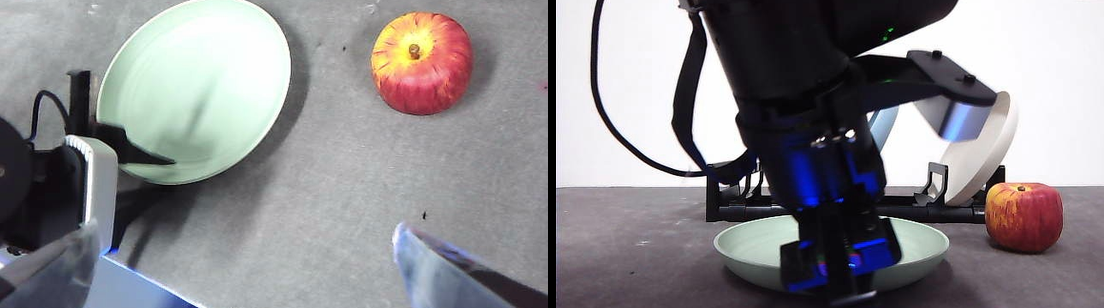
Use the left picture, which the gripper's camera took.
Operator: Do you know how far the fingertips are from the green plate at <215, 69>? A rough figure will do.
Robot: 13 in, roughly.
